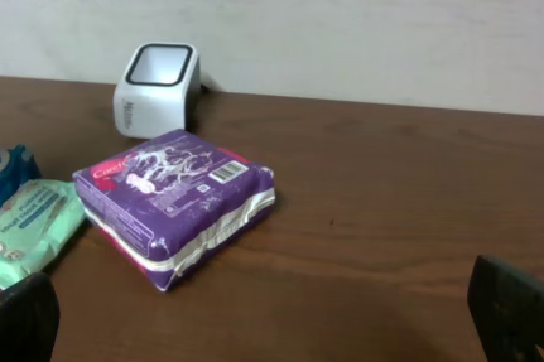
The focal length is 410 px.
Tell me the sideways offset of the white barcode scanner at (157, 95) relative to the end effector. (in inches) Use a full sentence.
The sideways correction needed to align the end effector with the white barcode scanner at (157, 95) is 4 inches to the left.

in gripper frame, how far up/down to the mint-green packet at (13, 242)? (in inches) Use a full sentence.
The TCP, moving up or down in the gripper frame to center on the mint-green packet at (13, 242), needs to go 5 inches down.

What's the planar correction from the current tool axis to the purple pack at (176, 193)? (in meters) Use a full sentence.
Aligning the claw with the purple pack at (176, 193) in gripper coordinates takes 0.06 meters to the left and 0.09 meters down.

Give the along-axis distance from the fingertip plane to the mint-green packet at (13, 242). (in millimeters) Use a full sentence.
Depth-wise, along the approach, the mint-green packet at (13, 242) lies in front of the fingers by 178 millimeters.

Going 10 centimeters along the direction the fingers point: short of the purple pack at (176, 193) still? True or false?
true

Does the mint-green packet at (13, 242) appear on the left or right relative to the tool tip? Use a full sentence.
To bring the tool in line with the mint-green packet at (13, 242), nudge it left.

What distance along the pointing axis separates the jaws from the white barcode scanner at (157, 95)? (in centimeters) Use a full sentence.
Along the gripper's pointing direction, the white barcode scanner at (157, 95) lies ahead of the fingertips by 38 centimeters.

